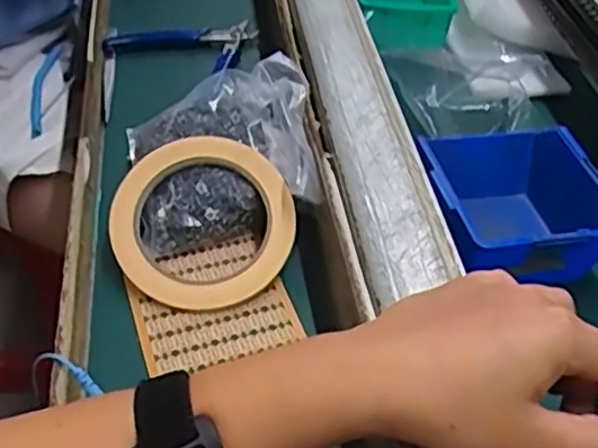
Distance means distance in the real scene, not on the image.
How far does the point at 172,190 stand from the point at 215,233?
3.7 cm

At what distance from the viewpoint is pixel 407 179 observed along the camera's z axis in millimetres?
416

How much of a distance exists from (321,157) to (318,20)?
145 millimetres

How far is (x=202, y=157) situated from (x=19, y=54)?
40.8 centimetres

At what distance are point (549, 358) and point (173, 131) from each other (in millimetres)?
282

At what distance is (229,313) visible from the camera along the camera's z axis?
1.375ft

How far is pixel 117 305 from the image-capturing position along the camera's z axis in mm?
429

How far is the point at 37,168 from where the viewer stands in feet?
2.22

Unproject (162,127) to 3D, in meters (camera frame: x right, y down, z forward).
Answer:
(-0.087, -0.061, 0.473)

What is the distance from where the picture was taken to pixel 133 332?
0.42 m

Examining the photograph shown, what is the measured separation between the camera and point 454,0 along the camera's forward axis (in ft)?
2.46

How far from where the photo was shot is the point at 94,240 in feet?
1.49

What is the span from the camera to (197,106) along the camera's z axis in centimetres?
48.5

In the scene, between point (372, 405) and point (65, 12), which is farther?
point (65, 12)

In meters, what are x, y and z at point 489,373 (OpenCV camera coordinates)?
(0.070, 0.055, 0.273)

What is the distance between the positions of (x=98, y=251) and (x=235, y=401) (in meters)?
0.21

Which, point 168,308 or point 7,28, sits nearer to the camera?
point 168,308

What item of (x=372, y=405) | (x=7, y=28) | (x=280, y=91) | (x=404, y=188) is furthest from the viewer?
(x=7, y=28)

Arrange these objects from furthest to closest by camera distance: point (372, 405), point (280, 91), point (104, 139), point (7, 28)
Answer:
point (7, 28) → point (104, 139) → point (280, 91) → point (372, 405)

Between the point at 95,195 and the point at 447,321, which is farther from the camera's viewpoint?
the point at 95,195

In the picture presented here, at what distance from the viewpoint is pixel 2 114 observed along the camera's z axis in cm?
70.3

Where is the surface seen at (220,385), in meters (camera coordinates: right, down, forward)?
(-0.030, 0.062, 0.283)

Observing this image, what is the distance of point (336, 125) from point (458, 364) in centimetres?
21.7
